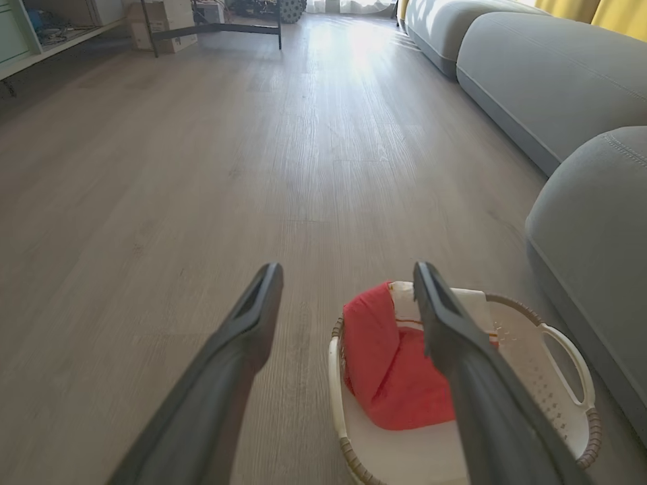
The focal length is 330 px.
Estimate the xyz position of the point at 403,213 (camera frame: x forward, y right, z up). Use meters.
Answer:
(0.860, 0.211, 0.078)

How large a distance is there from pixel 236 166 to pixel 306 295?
1.811 ft

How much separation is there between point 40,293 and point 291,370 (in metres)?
0.528

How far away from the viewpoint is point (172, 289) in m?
0.679

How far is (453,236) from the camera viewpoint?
0.789m

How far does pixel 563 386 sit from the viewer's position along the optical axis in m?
0.376

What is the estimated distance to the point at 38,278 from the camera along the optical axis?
2.327 ft

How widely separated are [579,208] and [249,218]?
698mm

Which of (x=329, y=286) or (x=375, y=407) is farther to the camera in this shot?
(x=329, y=286)

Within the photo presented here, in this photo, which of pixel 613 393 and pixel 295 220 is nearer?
pixel 613 393

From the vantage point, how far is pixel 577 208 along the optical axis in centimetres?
49.2

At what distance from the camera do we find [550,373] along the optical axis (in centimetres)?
39.8

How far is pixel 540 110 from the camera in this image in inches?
36.46

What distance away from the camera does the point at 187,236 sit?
797mm

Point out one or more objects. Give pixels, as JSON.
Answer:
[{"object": "basket", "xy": [569, 363]}]

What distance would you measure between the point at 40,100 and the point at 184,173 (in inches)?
38.45

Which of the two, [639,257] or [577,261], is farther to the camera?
[577,261]

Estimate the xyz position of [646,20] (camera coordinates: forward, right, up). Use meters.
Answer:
(1.067, 1.249, 0.866)
